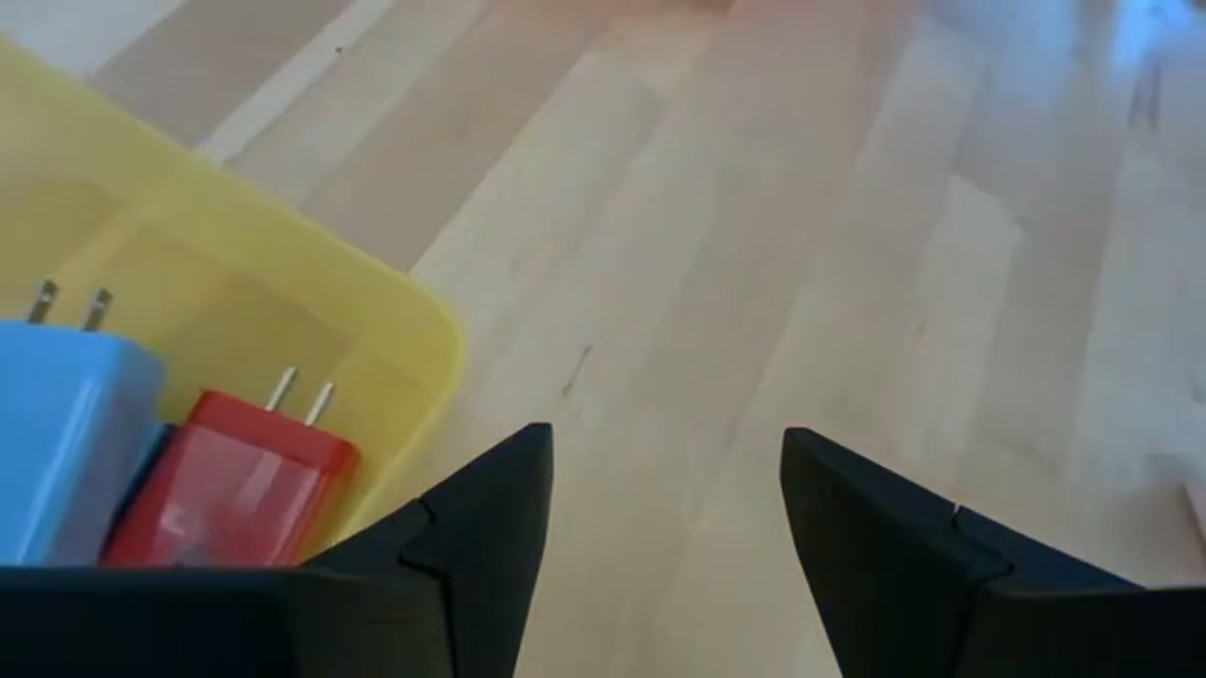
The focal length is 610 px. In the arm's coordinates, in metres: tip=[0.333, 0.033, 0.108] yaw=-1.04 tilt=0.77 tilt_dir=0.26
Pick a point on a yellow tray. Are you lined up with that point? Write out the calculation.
Yellow tray: at (249, 298)
Spot straight below the gripper: (558, 521)
Error right in the image ≈ -0.113 m
Error up in the image ≈ 0.073 m
Image right, in the arm's axes = (cos(yaw), sin(yaw)) = (cos(-1.04), sin(-1.04)) = (0.506, -0.862)
Image up, in the arm's axes = (-sin(yaw), cos(yaw)) = (0.862, 0.506)
Move = error right · image right + error up · image up = -0.113 · (0.506, -0.862) + 0.073 · (0.862, 0.506) = (0.006, 0.134) m
Target = tip + move = (0.333, 0.033) + (0.006, 0.134) = (0.339, 0.167) m
Distance to move = √(0.006² + 0.134²) = 0.134 m
Lined up (within 0.02 m)? 0.134 ≥ 0.02, so no
